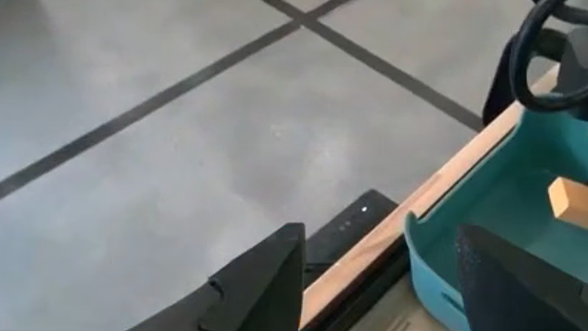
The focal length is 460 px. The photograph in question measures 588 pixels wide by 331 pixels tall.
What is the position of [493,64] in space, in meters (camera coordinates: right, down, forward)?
(0.786, -0.398, 1.747)

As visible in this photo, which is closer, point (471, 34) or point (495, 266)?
point (495, 266)

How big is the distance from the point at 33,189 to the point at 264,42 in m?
0.99

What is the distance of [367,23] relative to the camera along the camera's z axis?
199.1 cm

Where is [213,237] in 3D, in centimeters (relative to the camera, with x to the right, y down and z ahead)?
(-22.6, 20.6, 136.0)

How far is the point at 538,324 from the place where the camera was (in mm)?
68

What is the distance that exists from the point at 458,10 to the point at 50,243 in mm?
1800

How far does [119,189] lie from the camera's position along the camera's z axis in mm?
1498

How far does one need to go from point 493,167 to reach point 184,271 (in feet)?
3.54

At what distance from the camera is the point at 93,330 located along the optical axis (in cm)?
121.7

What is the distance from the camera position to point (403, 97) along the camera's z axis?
1.67 m

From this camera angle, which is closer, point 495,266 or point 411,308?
point 495,266

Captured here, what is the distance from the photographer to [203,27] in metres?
2.03

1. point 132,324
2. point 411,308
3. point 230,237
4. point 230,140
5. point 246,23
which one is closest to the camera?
point 411,308

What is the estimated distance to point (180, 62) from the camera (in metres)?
1.89

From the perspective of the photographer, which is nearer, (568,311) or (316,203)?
(568,311)

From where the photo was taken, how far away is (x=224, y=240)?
4.428 ft

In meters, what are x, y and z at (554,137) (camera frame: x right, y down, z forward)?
(0.221, -0.024, 0.369)

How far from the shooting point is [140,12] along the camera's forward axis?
2146 mm

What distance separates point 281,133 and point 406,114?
17.44 inches

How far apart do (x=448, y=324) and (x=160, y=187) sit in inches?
50.72

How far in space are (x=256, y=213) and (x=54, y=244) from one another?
569 millimetres

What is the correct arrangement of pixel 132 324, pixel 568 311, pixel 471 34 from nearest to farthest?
pixel 568 311 < pixel 132 324 < pixel 471 34
